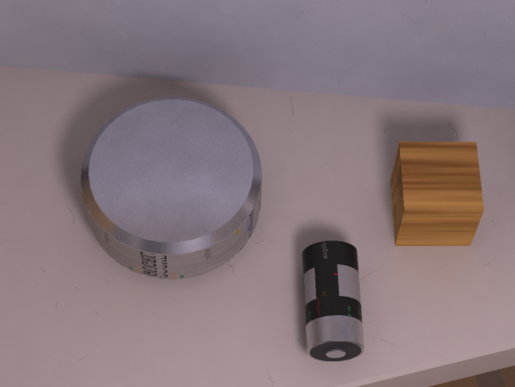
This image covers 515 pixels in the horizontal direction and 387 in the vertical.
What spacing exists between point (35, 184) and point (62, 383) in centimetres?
10.6

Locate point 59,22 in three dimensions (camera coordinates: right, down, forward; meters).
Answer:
(-0.097, -0.084, 0.614)

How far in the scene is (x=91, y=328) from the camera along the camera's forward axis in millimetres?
582

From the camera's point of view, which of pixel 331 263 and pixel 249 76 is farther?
pixel 249 76

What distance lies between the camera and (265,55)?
62.3 cm

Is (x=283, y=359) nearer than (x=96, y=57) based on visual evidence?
Yes

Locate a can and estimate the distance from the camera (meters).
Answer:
(171, 187), 0.579 meters

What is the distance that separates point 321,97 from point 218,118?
72 mm

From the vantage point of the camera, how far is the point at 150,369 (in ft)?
1.879

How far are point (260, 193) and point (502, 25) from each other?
138mm

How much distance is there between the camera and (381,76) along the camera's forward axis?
0.631 metres

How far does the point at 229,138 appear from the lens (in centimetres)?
59.3

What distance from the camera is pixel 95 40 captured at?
625 millimetres

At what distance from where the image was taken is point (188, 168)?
0.584 metres

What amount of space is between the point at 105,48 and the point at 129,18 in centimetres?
3.1

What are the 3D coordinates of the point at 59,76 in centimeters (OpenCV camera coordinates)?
(-10.3, -6.1, 65.0)

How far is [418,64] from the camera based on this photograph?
618 mm

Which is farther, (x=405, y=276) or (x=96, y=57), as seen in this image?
(x=96, y=57)
